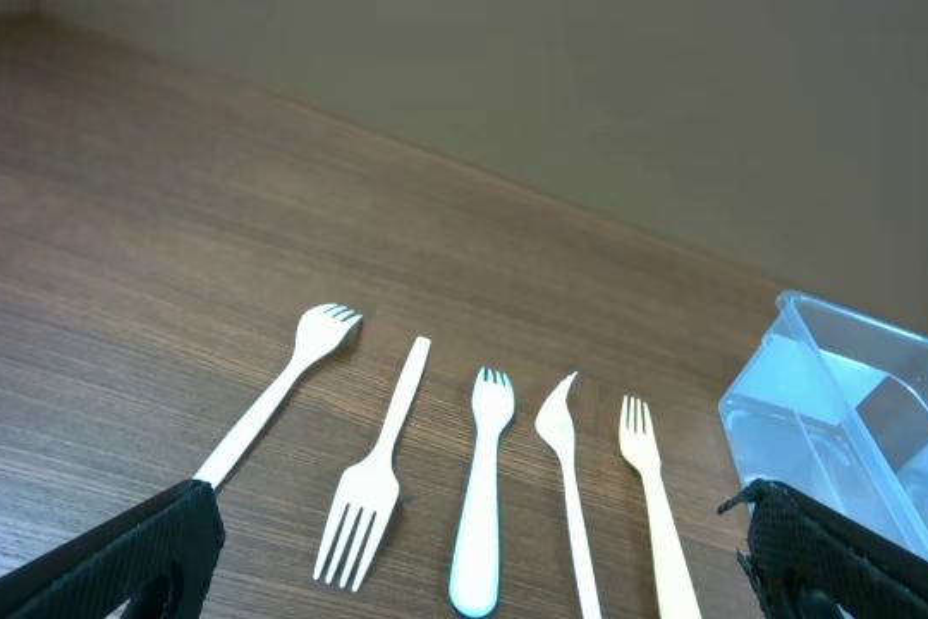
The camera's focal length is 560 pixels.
approach-axis distance from fingertips to the white plastic fork seen at (327, 320): 227 mm
the white plastic fork seen at (327, 320) left/right of gripper: Left
